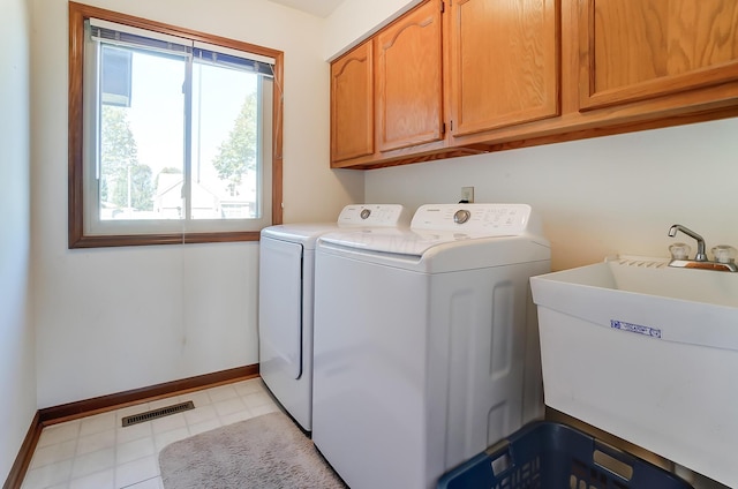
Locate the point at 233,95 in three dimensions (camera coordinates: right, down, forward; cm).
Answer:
(-86, -95, 231)

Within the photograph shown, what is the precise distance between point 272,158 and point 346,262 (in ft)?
4.44

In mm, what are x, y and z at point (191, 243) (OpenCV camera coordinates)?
(-1054, -3, 2172)

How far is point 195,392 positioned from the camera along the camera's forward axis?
2.19m

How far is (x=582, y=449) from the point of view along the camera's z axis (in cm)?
123

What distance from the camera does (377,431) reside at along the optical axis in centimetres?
121

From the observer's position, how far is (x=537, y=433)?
129 centimetres

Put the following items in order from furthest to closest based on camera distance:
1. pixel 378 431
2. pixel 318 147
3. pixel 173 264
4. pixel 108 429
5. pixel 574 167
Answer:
pixel 318 147
pixel 173 264
pixel 108 429
pixel 574 167
pixel 378 431

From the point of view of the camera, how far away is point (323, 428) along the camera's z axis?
5.06 ft

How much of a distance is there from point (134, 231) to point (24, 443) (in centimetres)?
105

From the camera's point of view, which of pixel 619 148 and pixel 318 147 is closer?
pixel 619 148

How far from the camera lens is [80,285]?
1892 mm

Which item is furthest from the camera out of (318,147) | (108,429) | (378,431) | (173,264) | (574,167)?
(318,147)

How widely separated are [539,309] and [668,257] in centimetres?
57

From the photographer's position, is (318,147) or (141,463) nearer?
(141,463)

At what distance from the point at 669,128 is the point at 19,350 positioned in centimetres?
264

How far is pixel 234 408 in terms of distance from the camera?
2014 millimetres

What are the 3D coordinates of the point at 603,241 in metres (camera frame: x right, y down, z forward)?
(0.91, -0.01, 1.41)

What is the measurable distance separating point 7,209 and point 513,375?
1981 mm

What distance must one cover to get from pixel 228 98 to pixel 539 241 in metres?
2.00

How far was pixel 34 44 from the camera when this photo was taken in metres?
1.73

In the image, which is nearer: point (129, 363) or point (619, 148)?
point (619, 148)

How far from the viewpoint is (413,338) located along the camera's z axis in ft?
3.47
